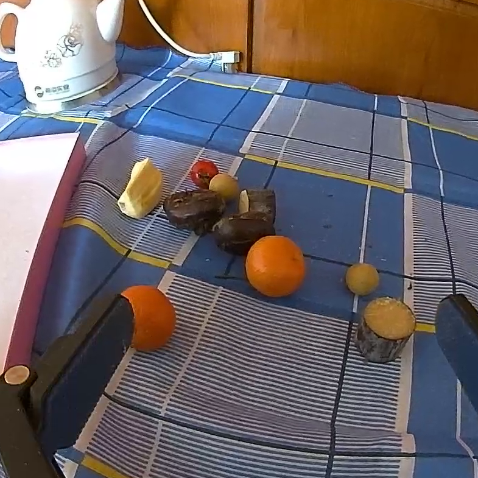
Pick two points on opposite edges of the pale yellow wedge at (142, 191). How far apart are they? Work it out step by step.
True span ≈ 4.7 cm
Opposite edges: (131, 217), (155, 165)
Span in pixels = √((155 - 131)² + (217 - 165)²) = 57 px
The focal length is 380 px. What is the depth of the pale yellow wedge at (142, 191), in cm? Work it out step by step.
Distance from the camera = focal length · true span / span in pixels = 380 · 4.7 / 57 = 31.3 cm
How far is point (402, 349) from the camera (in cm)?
22.3
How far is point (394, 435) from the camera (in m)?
0.163
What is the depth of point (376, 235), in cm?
30.8
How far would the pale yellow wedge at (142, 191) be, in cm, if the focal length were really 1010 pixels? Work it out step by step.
Distance from the camera = focal length · true span / span in pixels = 1010 · 4.7 / 57 = 83.3 cm
